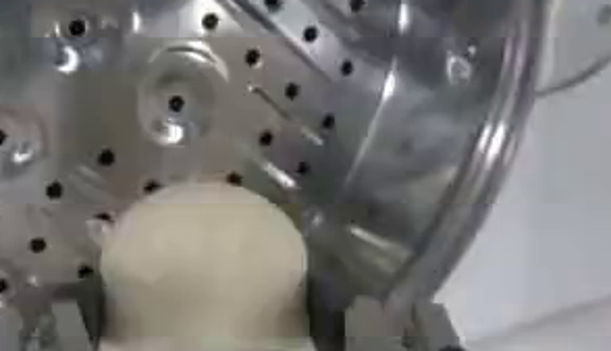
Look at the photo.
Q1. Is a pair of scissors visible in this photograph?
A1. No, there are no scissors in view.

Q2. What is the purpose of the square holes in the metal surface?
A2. The holes are round, not square; their purpose is not shown.

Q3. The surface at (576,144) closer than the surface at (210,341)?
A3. no

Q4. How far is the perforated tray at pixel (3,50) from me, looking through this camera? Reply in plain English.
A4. Looks like 227 mm.

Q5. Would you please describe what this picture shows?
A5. A smooth, cream-coloured, dome-shaped object appears between the gripper's jaws in front of a shiny, perforated metal tray with a curved rim, beside a pale surface.

